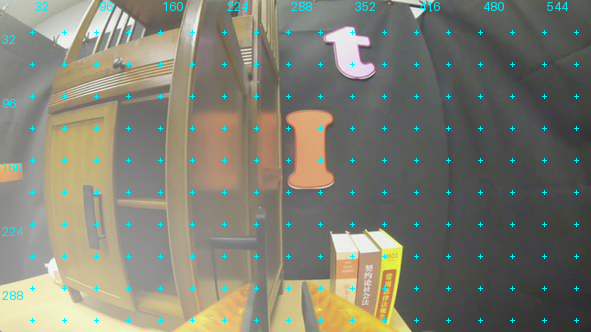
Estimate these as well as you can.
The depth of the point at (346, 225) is nine hundred twenty-one millimetres.
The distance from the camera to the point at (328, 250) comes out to nine hundred twenty-three millimetres.
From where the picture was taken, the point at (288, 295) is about seven hundred fifty-three millimetres away.
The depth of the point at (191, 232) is one hundred fourteen millimetres.
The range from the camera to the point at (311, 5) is nine hundred ninety-one millimetres.
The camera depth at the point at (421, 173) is nine hundred one millimetres.
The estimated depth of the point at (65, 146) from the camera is four hundred twenty-six millimetres.
